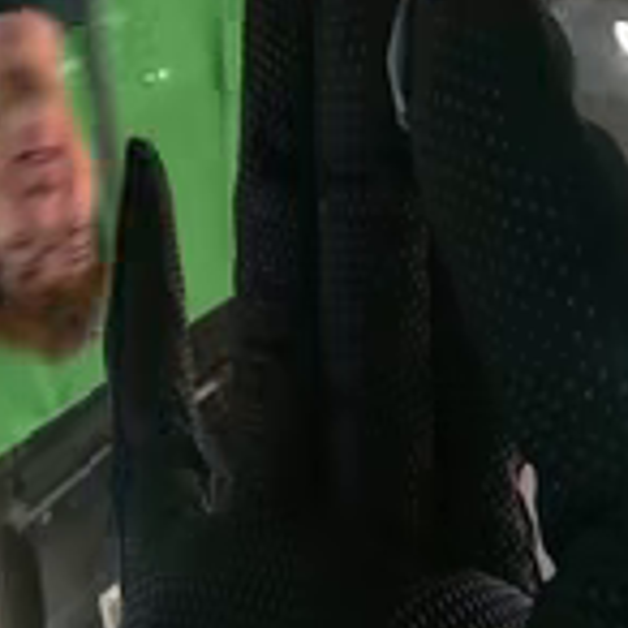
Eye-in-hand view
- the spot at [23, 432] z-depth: 1.40 metres
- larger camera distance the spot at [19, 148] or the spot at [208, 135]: The spot at [208, 135]
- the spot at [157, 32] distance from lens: 1.30 metres
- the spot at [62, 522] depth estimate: 2.78 metres
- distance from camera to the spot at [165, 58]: 1.34 metres
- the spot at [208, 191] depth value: 1.60 metres
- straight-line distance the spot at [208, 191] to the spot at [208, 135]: 0.11 metres
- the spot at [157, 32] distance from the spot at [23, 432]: 0.76 metres
